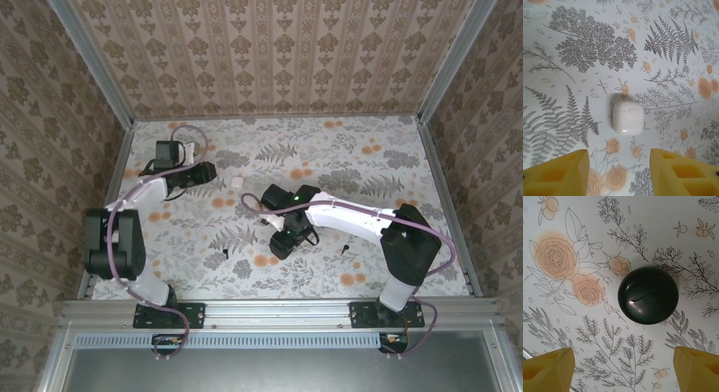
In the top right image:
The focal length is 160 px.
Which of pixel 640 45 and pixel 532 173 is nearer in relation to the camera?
pixel 532 173

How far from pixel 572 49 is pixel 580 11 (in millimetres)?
59

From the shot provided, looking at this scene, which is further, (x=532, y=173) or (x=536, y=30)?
(x=536, y=30)

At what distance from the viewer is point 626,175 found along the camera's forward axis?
0.680 ft

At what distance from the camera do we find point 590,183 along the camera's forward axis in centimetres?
18.2

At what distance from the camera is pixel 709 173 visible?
64 millimetres

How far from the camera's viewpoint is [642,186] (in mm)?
217

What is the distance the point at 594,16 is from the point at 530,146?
0.188 m

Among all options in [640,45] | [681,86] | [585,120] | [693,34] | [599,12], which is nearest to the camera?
[585,120]

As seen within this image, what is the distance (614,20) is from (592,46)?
63 millimetres

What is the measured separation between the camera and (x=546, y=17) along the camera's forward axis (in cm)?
19.0

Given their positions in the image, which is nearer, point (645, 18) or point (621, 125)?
point (621, 125)

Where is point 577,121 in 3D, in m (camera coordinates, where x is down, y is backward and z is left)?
(0.028, -0.187, 0.052)

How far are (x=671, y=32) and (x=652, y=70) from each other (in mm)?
104

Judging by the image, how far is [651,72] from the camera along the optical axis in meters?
0.263

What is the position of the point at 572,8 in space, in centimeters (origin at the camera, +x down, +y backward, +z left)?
(-12.0, -21.0, 6.5)

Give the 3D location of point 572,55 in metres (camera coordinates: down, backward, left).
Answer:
(-0.053, -0.199, 0.062)

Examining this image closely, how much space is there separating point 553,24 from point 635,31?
129mm

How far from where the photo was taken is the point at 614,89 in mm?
221

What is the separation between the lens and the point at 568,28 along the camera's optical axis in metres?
0.202

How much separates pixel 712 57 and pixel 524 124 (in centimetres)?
39.8

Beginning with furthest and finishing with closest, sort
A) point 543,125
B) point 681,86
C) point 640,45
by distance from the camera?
point 681,86
point 640,45
point 543,125

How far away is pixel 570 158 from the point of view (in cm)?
8.0
